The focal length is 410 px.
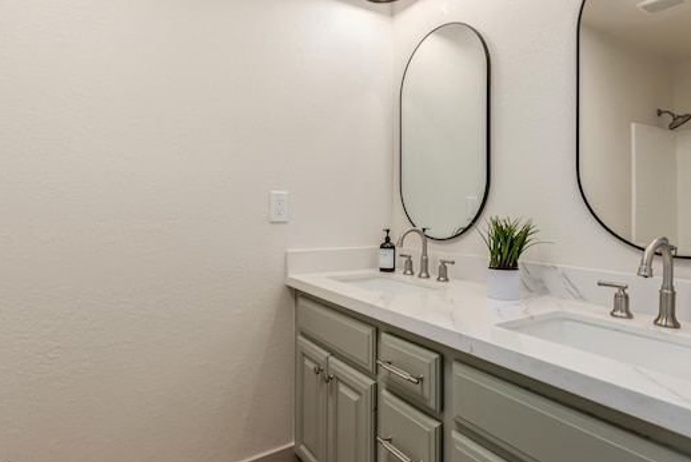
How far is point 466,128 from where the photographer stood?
5.49ft

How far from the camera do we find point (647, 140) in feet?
3.69

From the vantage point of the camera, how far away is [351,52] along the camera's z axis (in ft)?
6.27

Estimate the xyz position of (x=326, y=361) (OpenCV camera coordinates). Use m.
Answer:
(-0.07, 0.47, 1.52)

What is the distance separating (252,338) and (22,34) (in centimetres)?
133

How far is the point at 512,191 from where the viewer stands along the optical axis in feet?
4.91

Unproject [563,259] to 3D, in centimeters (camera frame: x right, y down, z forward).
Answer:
(71, 9, 133)

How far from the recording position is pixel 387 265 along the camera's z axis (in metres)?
1.86

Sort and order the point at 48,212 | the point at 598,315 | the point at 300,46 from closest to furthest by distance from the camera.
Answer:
the point at 598,315
the point at 48,212
the point at 300,46

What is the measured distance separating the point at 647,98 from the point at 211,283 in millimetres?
1570

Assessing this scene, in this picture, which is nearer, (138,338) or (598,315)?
(598,315)

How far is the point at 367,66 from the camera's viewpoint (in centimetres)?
197

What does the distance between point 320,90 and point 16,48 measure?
1085mm

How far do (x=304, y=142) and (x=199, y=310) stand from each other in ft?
2.70

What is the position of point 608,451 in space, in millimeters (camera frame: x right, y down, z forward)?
(430, 358, 684)

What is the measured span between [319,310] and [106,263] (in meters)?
0.77

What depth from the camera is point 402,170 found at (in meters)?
2.00

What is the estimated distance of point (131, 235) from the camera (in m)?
1.48

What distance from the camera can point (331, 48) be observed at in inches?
72.7

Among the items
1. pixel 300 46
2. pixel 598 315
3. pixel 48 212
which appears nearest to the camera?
pixel 598 315

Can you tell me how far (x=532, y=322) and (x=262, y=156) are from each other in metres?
1.18

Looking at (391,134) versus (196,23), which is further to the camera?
(391,134)
